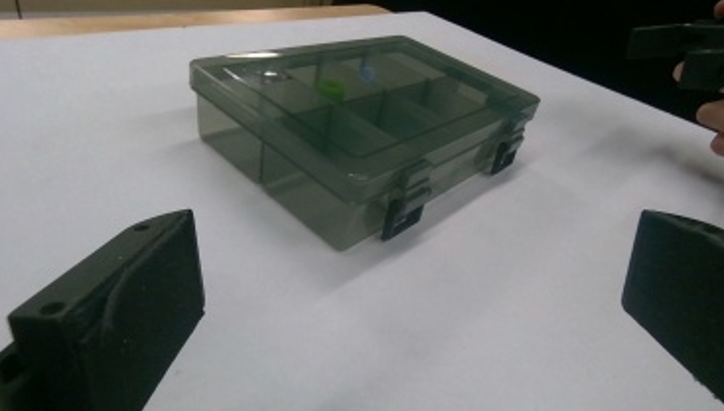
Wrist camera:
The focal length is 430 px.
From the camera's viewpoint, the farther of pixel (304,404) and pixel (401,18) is pixel (401,18).
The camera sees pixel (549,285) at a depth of 22.1 cm.
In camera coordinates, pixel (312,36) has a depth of 46.8 cm.
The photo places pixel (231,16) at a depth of 53.4 cm.
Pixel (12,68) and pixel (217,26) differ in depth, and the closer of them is pixel (12,68).
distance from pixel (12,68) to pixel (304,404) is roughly 30.1 cm
